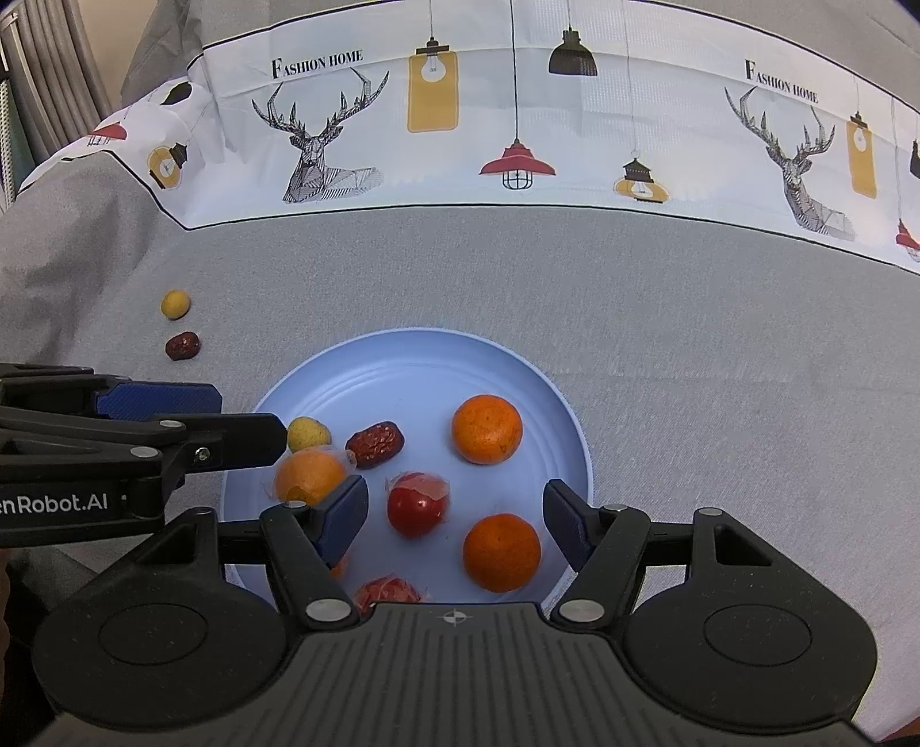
| width across the orange at 487,429 | 1.5 inches |
| the wrinkled dark red date at 375,445 breadth | 1.1 inches |
| further back: the wrinkled dark red date at 375,445 or the small yellow fruit at 177,301 | The small yellow fruit |
